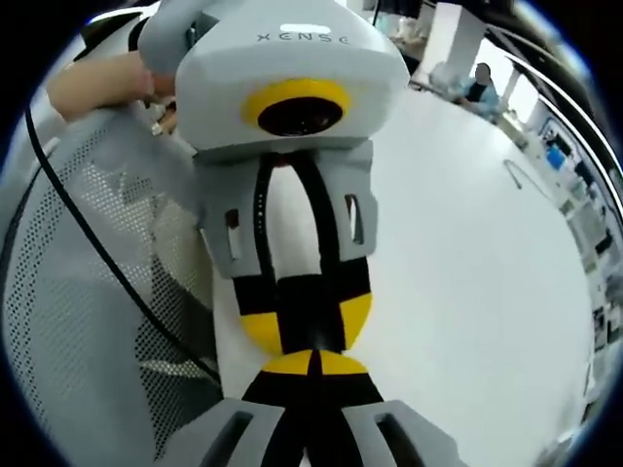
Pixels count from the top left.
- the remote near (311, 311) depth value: 12.7 centimetres
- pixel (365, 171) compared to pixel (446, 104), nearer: pixel (365, 171)
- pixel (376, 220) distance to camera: 10.2 centimetres
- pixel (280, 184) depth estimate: 20.6 centimetres
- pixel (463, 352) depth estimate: 13.6 centimetres
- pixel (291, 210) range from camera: 19.1 centimetres
